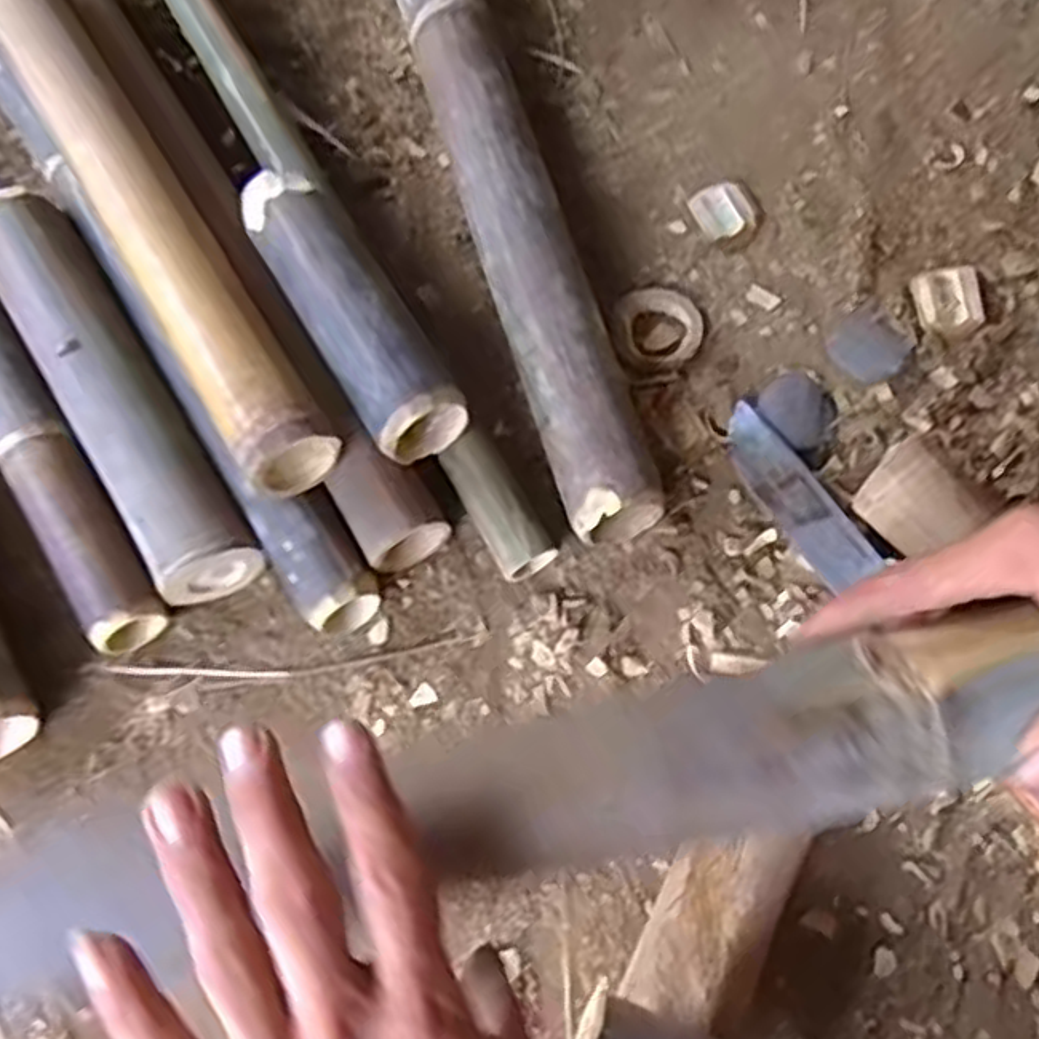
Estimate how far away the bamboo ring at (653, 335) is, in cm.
71.1
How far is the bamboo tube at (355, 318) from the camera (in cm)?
64.5
